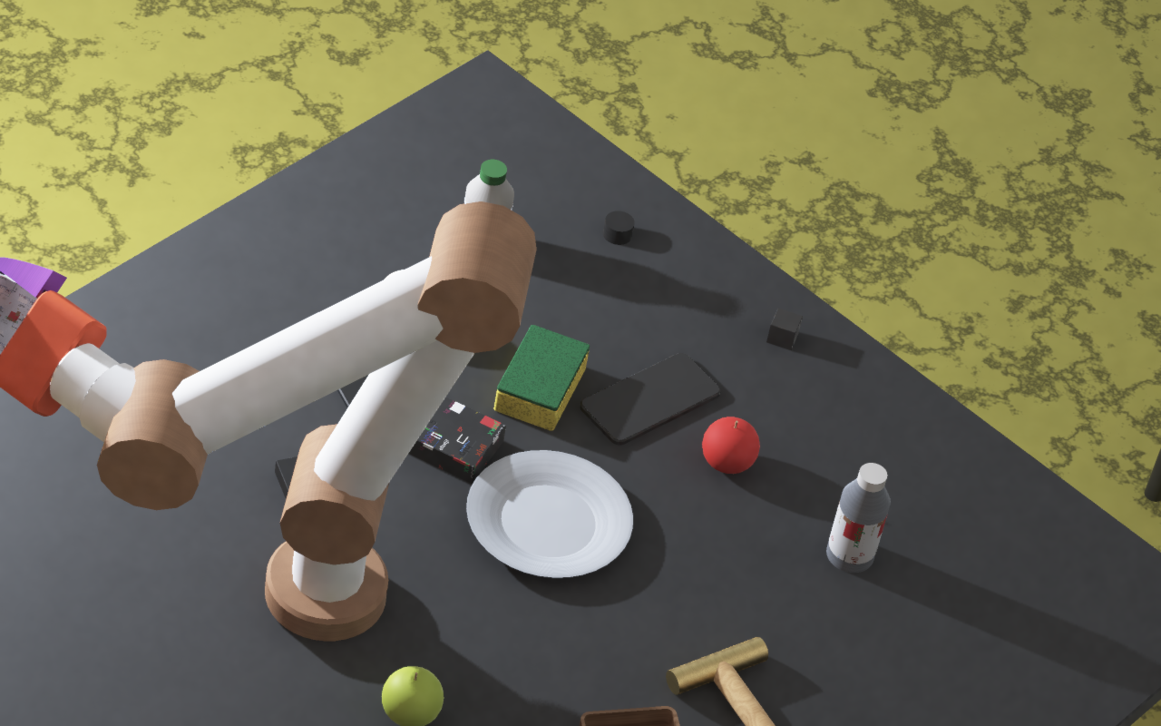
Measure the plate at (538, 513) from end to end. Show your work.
True size ≈ 18.0 cm
Endpoints: (467, 513), (632, 513)
Size in the image = 632 − 467 = 165 px
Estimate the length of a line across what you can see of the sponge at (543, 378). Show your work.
True size ≈ 7.9 cm
Endpoints: (510, 361), (572, 393)
Size in the image = √((572 − 510)² + (393 − 361)²) = 70 px
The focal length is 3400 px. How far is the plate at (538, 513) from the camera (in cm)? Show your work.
Depth = focal length × true size ÷ size in the image = 3400 × 18.0 ÷ 165 = 370.9 cm
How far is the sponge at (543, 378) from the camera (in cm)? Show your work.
Depth = focal length × true size ÷ size in the image = 3400 × 7.9 ÷ 70 = 383.7 cm
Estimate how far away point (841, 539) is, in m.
3.659
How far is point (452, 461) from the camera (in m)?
3.695
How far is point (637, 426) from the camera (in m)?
3.783
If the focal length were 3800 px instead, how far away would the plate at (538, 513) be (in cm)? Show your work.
Depth = focal length × true size ÷ size in the image = 3800 × 18.0 ÷ 165 = 414.5 cm
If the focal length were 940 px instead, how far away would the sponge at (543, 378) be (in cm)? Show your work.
Depth = focal length × true size ÷ size in the image = 940 × 7.9 ÷ 70 = 106.1 cm
